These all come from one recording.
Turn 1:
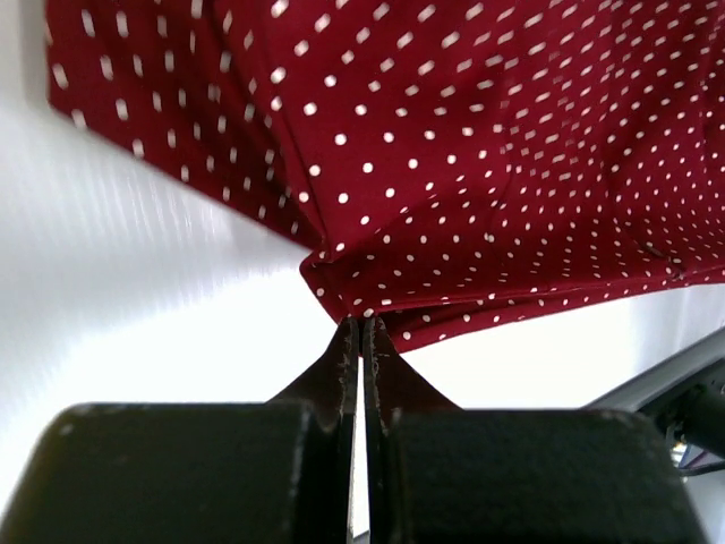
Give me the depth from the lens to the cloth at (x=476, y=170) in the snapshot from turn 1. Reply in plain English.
Roughly 19.1 centimetres from the viewpoint.

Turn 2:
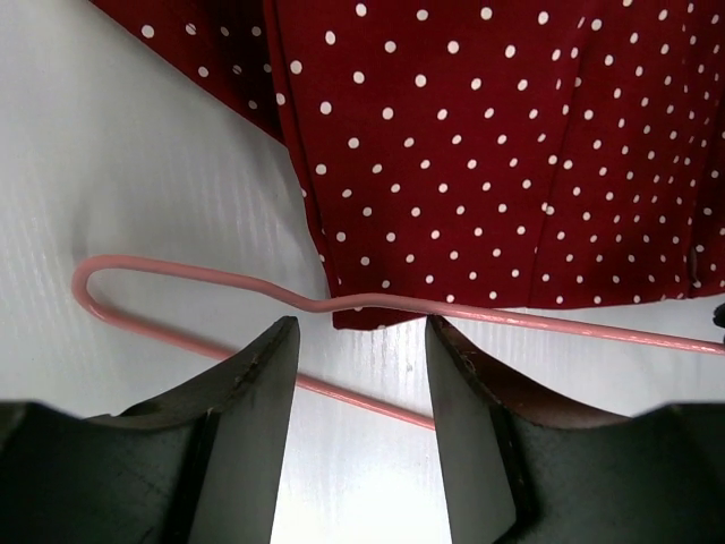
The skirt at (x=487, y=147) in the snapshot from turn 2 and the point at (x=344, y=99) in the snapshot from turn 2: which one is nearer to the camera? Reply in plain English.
I'd say the point at (x=344, y=99) in the snapshot from turn 2.

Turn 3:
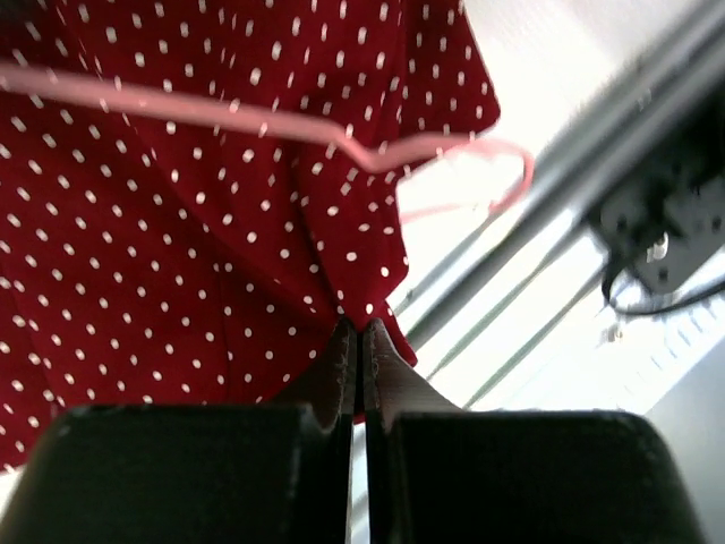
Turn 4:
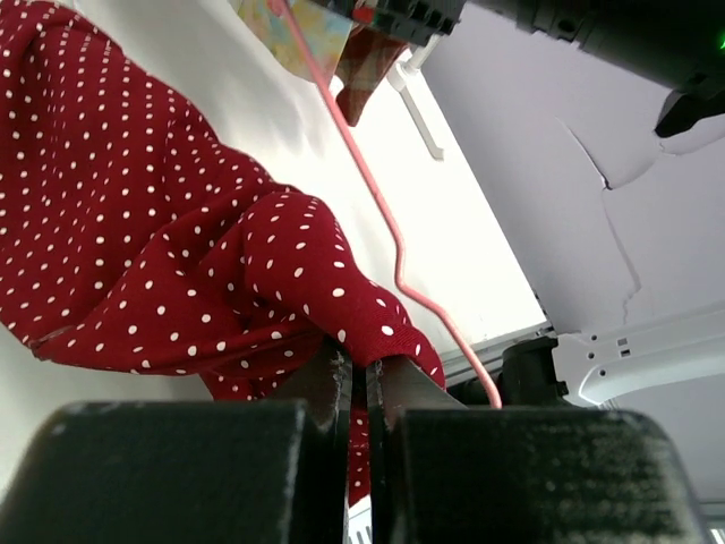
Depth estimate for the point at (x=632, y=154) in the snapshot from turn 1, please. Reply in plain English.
Its depth is about 26.9 centimetres.

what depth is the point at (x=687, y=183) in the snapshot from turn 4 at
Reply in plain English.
The depth is 61.9 centimetres.

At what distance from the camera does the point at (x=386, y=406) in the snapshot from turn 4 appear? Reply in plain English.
Its depth is about 7.8 centimetres.

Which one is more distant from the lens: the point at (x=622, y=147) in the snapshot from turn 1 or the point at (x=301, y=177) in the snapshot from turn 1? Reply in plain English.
The point at (x=622, y=147) in the snapshot from turn 1, by depth.

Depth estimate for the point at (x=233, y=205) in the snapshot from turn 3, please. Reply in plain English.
About 19.9 centimetres from the camera.

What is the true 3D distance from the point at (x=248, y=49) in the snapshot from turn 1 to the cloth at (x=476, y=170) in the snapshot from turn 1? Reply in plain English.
Somewhere around 10.3 centimetres.

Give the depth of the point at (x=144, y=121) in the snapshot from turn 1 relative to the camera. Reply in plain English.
The depth is 14.0 centimetres.

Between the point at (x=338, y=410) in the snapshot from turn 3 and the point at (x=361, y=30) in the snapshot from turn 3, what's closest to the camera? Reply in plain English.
Going with the point at (x=338, y=410) in the snapshot from turn 3.

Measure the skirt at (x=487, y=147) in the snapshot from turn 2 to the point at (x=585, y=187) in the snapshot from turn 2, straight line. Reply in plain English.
About 4.9 centimetres.

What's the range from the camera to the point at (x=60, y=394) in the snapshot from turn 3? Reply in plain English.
It's 20.9 centimetres away.

